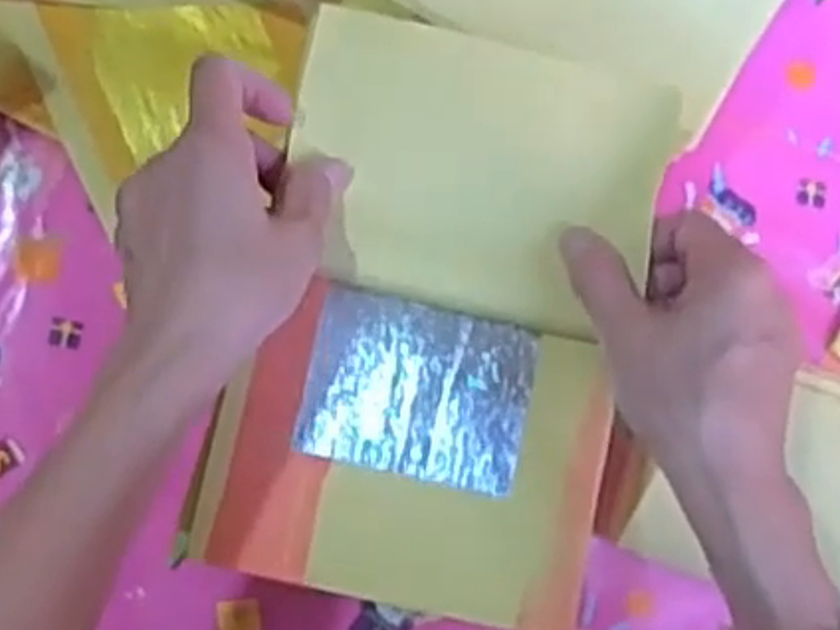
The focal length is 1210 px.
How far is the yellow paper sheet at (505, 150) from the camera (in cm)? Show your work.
Edges: (289, 138), (652, 222)
Real span ≈ 15.7 cm
Span in pixels = √((652 − 289)² + (222 − 138)²) = 373 px
Distance from the camera = focal length × real span ÷ span in pixels = 1210 × 15.7 ÷ 373 = 50.9 cm
